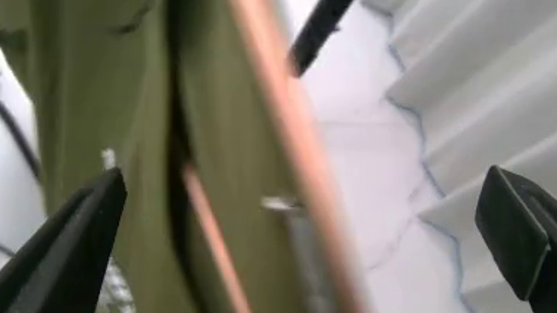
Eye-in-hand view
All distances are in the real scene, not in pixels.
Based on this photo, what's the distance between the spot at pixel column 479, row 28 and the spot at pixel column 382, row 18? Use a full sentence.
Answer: The spot at pixel column 479, row 28 and the spot at pixel column 382, row 18 are 0.48 metres apart.
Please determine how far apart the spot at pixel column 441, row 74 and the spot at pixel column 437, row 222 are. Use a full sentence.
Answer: The vector from the spot at pixel column 441, row 74 to the spot at pixel column 437, row 222 has a length of 0.43 metres.
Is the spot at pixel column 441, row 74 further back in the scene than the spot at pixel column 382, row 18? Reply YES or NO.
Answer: NO
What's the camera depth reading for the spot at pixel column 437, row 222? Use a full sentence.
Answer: The distance from the camera to the spot at pixel column 437, row 222 is 1.39 metres.
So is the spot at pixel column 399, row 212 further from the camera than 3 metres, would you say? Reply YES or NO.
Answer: NO
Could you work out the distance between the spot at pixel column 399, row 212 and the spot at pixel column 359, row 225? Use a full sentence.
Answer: The vector from the spot at pixel column 399, row 212 to the spot at pixel column 359, row 225 has a length of 0.15 metres.
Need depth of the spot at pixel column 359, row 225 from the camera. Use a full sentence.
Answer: The spot at pixel column 359, row 225 has a depth from the camera of 1.33 metres.
